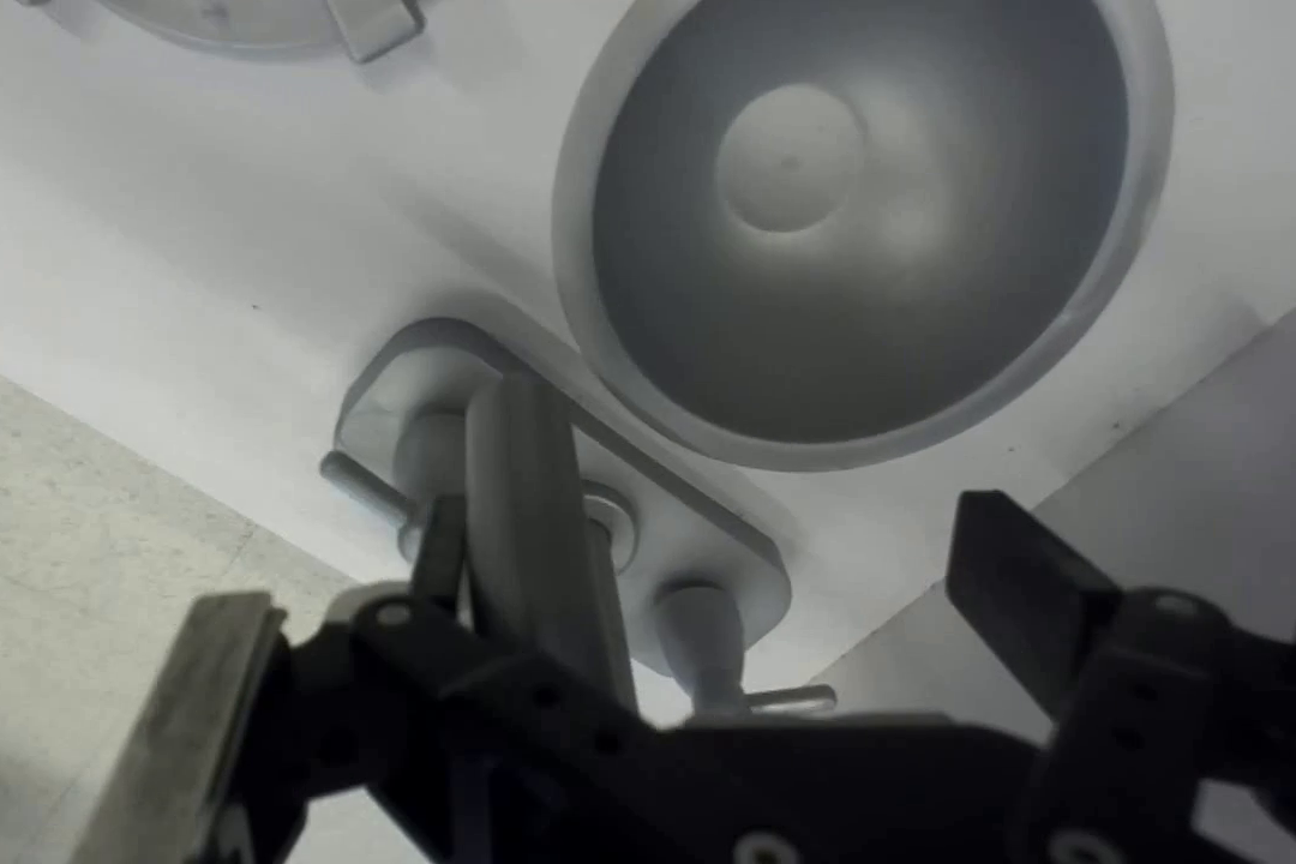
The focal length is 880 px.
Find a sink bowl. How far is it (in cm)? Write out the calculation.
Pixel: (862, 172)
Endpoints: (555, 235), (1141, 235)
Size in pixels = 1141 - 555 = 586 px
Physical size ≈ 15.9 cm
Depth = focal length * physical size / size in pixels = 880 * 15.9 / 586 = 23.9 cm
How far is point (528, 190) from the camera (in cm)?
23.4
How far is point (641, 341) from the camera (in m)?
0.250
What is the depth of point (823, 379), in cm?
26.0
